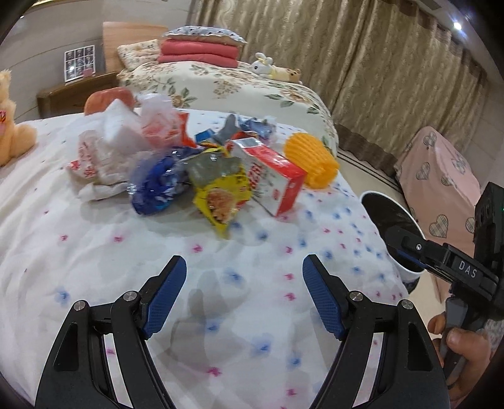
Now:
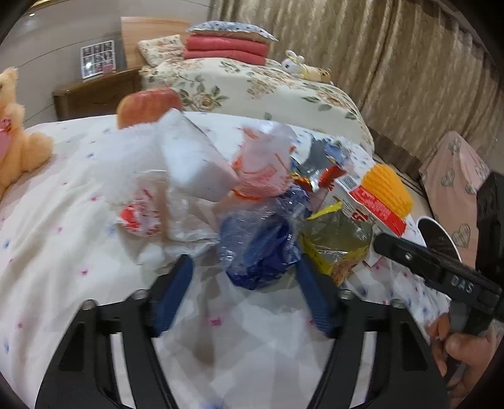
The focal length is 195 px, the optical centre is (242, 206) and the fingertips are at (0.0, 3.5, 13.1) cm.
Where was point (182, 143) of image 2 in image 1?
[114, 118]
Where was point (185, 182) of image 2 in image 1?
[109, 141]
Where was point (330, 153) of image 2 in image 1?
[253, 128]
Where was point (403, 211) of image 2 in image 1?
[322, 171]
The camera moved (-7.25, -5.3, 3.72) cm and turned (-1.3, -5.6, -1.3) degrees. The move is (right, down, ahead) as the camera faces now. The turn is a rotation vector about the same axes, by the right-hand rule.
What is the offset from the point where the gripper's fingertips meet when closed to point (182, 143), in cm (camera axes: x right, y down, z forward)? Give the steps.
Same point in image 1: (114, 118)
Lens distortion: too large to triangulate
Depth by eye ≈ 12.3 cm
Right of the camera ≈ -4.1 cm
Down from the camera ≈ -4.3 cm
From the fingertips = (right, down, depth) - fingertips = (-4.1, -4.3, 12.3) - (0.0, 3.5, 13.1) = (-4.1, -7.8, -0.8) cm
Would the fingertips close on that exact spot? no
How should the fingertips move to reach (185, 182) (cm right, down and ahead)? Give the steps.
Same point in image 1: (109, 141)
Lens distortion: too large to triangulate
Depth by eye ≈ 11.4 cm
Right of the camera ≈ -3.5 cm
Down from the camera ≈ -1.5 cm
From the fingertips = (right, down, depth) - fingertips = (-3.5, -1.5, 11.4) - (0.0, 3.5, 13.1) = (-3.5, -5.0, -1.7) cm
Would the fingertips close on that exact spot? no
